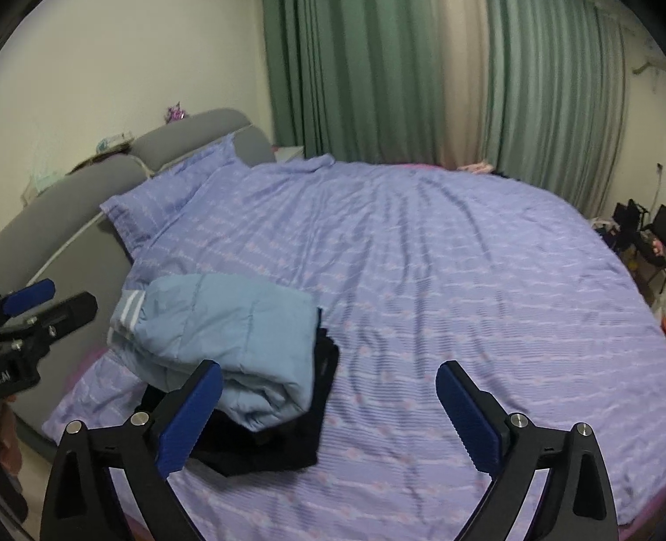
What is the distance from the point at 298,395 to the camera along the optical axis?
0.24 metres

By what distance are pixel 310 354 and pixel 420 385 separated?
0.27 metres

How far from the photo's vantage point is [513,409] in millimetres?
357

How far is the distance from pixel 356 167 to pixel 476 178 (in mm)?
667

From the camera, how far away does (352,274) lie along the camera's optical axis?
2.167ft

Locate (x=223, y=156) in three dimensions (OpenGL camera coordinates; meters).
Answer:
(-0.466, 0.492, -1.016)

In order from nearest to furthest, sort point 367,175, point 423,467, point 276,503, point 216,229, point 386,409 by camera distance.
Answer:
point 276,503
point 423,467
point 386,409
point 216,229
point 367,175

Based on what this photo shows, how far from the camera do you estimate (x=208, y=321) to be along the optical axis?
259 mm

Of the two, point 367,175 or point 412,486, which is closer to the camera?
point 412,486

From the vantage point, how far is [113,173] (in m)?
0.63

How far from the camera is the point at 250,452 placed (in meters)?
0.28

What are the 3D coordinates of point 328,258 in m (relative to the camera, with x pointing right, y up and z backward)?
(-0.011, 0.032, -0.725)

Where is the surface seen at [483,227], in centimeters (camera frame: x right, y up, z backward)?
(51.0, 15.2, -80.9)

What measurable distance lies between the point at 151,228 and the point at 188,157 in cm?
41.2

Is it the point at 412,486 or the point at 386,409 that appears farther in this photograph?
the point at 386,409

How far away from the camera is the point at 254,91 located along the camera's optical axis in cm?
185.3

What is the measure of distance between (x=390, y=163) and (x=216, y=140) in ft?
4.97

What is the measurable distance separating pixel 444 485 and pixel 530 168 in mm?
2446

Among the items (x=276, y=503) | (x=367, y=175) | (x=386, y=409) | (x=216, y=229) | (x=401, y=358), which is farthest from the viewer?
(x=367, y=175)

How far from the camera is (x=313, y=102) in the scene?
187.8cm

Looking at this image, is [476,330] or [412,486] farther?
[476,330]

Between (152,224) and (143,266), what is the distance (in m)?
0.15

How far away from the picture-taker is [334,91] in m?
1.83
